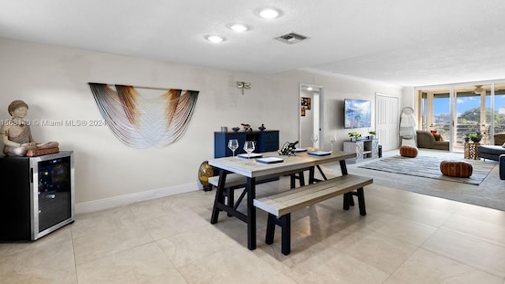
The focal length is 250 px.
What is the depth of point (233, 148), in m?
3.238
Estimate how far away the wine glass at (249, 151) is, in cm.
293.4
